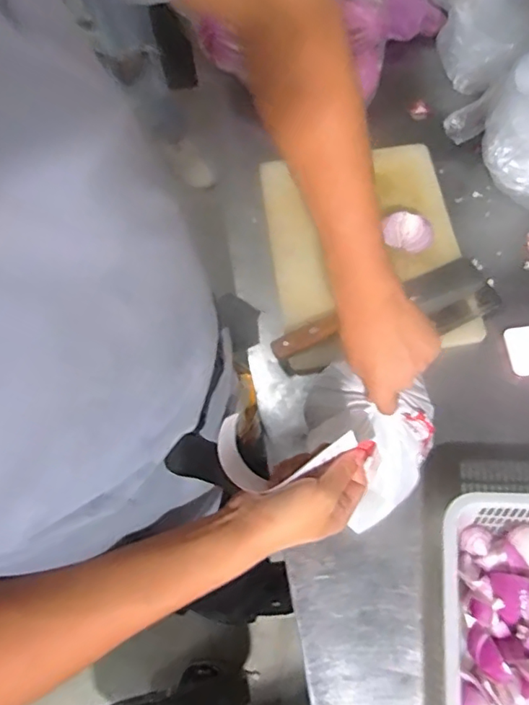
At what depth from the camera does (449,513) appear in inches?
21.84

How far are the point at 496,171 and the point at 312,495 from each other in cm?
58.8

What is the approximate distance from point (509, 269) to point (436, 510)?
383 millimetres

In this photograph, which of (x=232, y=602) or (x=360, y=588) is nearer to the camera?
(x=360, y=588)

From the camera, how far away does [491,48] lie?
83.0 centimetres

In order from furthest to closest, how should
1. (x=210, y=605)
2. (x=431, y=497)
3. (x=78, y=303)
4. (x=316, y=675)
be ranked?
1. (x=210, y=605)
2. (x=431, y=497)
3. (x=316, y=675)
4. (x=78, y=303)

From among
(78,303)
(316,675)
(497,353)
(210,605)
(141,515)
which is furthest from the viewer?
(210,605)

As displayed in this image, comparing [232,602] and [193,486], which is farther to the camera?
[232,602]

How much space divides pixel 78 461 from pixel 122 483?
64 millimetres

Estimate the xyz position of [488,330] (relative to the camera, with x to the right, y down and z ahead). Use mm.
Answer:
(316, -30, 726)

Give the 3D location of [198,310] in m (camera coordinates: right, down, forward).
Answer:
(-0.043, -0.029, 0.399)

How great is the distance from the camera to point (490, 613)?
55.4 cm

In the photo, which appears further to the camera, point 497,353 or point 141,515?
point 497,353

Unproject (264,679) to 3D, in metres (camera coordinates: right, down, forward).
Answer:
(0.009, 0.744, 1.250)

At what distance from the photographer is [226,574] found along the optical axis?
44.3cm

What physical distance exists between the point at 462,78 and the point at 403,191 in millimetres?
258

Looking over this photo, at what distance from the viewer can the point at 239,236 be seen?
0.847m

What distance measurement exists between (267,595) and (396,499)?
814 millimetres

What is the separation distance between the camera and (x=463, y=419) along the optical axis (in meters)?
0.682

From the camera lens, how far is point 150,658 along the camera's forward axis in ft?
4.190

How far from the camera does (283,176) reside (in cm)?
87.2

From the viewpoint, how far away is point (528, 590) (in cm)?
54.8

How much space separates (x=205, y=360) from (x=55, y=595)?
7.96 inches
